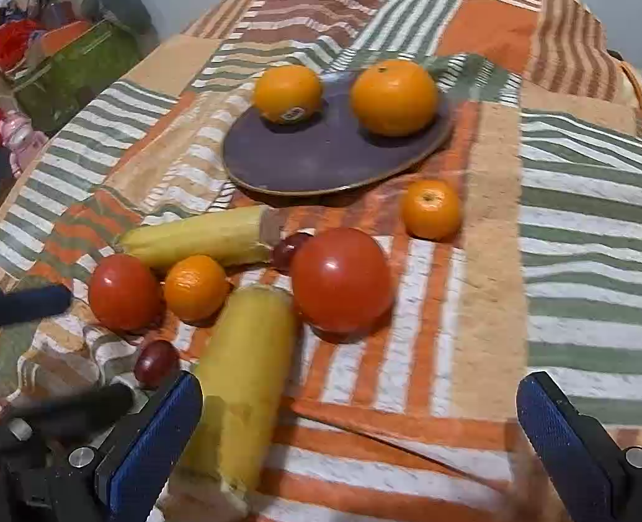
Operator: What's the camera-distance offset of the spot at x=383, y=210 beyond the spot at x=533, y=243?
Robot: The spot at x=383, y=210 sits 1.3 inches further back.
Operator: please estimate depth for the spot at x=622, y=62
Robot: Depth: 13.3 inches.
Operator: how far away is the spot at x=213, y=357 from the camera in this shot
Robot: Maybe 5.8 inches.
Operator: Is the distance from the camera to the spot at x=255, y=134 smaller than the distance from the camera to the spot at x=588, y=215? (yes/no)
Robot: no
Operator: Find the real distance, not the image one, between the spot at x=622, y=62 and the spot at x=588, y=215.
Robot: Around 13.8 inches.
